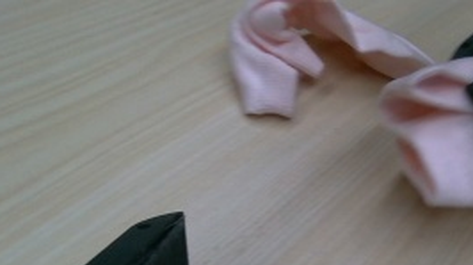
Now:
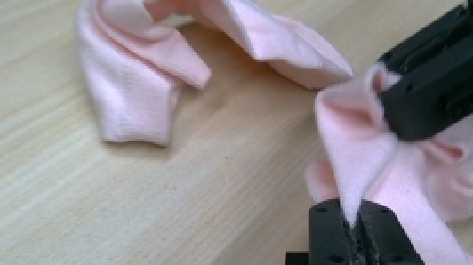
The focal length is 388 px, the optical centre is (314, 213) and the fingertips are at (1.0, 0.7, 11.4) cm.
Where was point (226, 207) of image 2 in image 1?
[338, 163]
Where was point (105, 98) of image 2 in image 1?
[248, 82]
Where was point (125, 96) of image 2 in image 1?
[263, 80]
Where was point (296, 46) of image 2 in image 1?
[391, 41]
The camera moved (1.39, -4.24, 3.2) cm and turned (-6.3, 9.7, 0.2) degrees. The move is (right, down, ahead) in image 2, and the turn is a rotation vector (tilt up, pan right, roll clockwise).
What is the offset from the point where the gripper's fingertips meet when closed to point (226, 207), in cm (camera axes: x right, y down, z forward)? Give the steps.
In image 1: (338, 163)
Lens distortion: small
Corrected for the turn = (338, 163) rotated by (6.3, -9.7, -0.2) degrees = (272, 118)
Parallax in y = 118 − 207 = -89 px
Pixels from centre = 118 − 213 = -95 px
Depth = (focal length × move down − pixels from centre × move ahead) ÷ parallax = (388 × (-4.24) − (-95) × 3.2) ÷ (-89) = (-1645.12 − (-304)) ÷ (-89) = -1341.12 ÷ (-89) = 15.1 cm
Right of the camera = (x − centre x) × depth ÷ focal length = (226 − 314) × 15.1 ÷ 388 = -3.4 cm
Down from the camera = (y − centre y) × depth ÷ focal length = (207 − 213) × 15.1 ÷ 388 = -0.2 cm
Offset = (right, down, depth) − fingertips = (-3.4, -0.2, 15.1) − (1.0, 0.7, 11.4) = (-4.4, -0.9, 3.7) cm
Would closing now pinch that exact spot? no
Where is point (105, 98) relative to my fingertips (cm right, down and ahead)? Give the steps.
In image 1: (248, 82)
Lens distortion: small
Corrected for the turn = (248, 82) rotated by (6.3, -9.7, -0.2) degrees = (172, 25)
Parallax in y = 25 − 98 = -73 px
Pixels from centre = 25 − 213 = -188 px
Depth = (focal length × move down − pixels from centre × move ahead) ÷ parallax = (388 × (-4.24) − (-188) × 3.2) ÷ (-73) = (-1645.12 − (-601.6)) ÷ (-73) = -1043.52 ÷ (-73) = 14.3 cm
Right of the camera = (x − centre x) × depth ÷ focal length = (105 − 314) × 14.3 ÷ 388 = -7.7 cm
Down from the camera = (y − centre y) × depth ÷ focal length = (98 − 213) × 14.3 ÷ 388 = -4.2 cm
Offset = (right, down, depth) − fingertips = (-7.7, -4.2, 14.3) − (1.0, 0.7, 11.4) = (-8.7, -4.9, 2.9) cm
Would closing now pinch that exact spot? no
